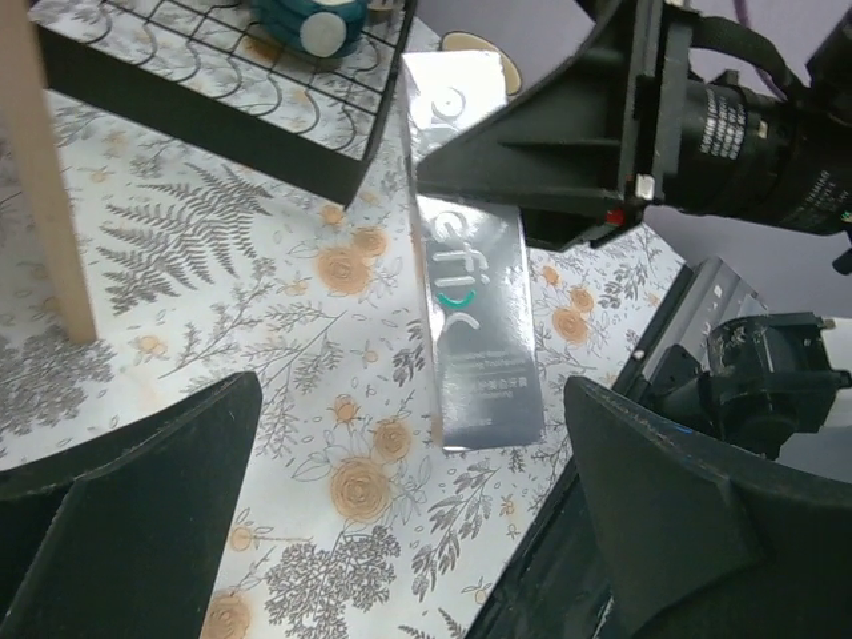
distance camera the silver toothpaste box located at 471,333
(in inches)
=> 8.3 in
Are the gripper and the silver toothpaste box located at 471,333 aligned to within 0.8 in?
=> no
